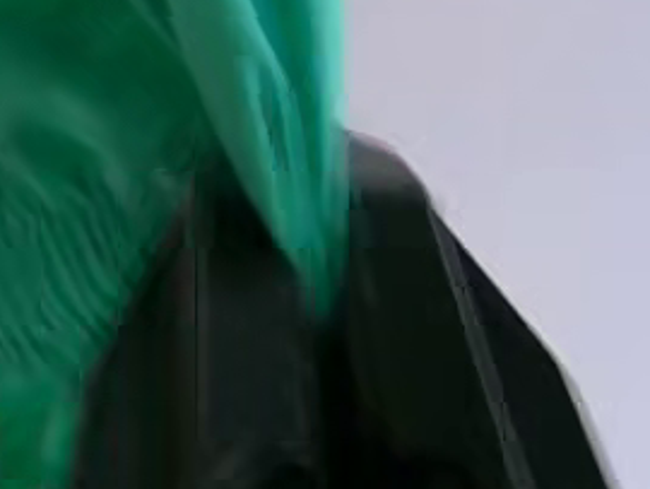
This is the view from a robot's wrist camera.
What depth does the camera see point <485, 391> at? (in metres)
0.067 meters
What depth does the camera see point <215, 20> at? (in metres)
0.066 meters
What depth does the camera see point <22, 278> at? (in metres)
0.108 meters
What depth does the camera see point <3, 311> at? (in metres)
0.109 meters
What depth does the camera see point <403, 290> at? (in metres)
0.068 meters
What depth does the camera see point <215, 201> at? (in metres)
0.068 meters
Estimate how far from the lens point <37, 128> is. (in metres)
0.105 meters
